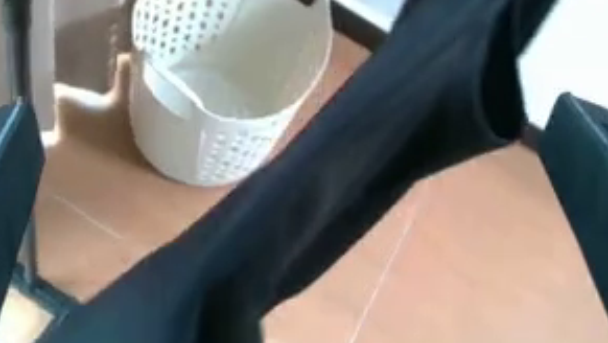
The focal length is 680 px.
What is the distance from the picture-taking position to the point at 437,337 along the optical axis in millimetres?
1460

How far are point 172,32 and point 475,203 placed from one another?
0.814 meters

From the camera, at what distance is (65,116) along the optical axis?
57.69 inches

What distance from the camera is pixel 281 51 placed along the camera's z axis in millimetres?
1491

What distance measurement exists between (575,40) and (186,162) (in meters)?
0.904

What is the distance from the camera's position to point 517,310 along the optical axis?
5.080 ft

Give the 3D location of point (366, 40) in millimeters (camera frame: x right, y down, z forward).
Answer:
(159, -343, 1793)

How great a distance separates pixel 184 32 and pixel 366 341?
0.767 metres

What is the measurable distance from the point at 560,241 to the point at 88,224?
1.093 m

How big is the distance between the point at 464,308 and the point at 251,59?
2.363ft

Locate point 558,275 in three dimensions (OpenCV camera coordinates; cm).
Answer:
(58.0, 23.5, 163.0)

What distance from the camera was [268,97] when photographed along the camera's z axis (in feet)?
5.086

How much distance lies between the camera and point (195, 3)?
144.2cm

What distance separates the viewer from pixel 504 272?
5.226 ft

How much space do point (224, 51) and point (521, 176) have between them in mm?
801

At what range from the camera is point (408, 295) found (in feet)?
4.899

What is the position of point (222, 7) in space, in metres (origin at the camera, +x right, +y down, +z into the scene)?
(-0.181, -0.361, 1.480)

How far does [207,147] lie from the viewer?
4.194 ft
